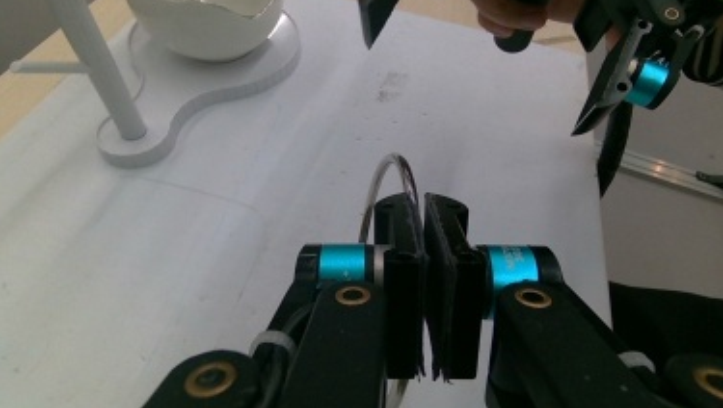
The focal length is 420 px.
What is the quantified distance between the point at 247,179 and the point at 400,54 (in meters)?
0.230

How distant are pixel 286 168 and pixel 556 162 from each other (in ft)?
0.820

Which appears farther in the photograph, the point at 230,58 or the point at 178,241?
the point at 230,58

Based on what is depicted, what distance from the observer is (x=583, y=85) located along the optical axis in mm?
459

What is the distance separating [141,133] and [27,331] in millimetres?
165

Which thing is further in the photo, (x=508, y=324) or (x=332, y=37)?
(x=332, y=37)

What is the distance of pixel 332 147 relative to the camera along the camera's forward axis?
0.379 metres

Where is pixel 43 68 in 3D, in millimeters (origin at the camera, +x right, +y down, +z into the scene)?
(-194, -83, 262)

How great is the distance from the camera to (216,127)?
0.382 metres

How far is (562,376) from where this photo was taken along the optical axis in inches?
2.03

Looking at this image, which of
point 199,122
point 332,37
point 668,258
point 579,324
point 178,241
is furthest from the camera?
point 668,258

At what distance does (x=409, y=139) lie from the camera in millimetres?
391

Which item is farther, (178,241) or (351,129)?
(351,129)

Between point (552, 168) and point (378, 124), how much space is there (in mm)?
168

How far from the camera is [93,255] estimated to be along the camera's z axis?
303 millimetres

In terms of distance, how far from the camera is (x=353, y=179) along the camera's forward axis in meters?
0.359

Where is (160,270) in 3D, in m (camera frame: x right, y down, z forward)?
(-0.142, 0.047, 0.301)

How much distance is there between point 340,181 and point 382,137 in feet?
0.217

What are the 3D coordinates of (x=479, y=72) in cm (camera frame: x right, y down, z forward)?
(13.0, -14.6, 45.8)

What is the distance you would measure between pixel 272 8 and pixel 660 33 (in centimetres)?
31.6

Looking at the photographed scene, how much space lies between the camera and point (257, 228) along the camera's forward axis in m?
0.326

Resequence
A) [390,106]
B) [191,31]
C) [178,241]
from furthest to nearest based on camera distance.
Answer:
[390,106], [191,31], [178,241]

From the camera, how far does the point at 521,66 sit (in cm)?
47.0
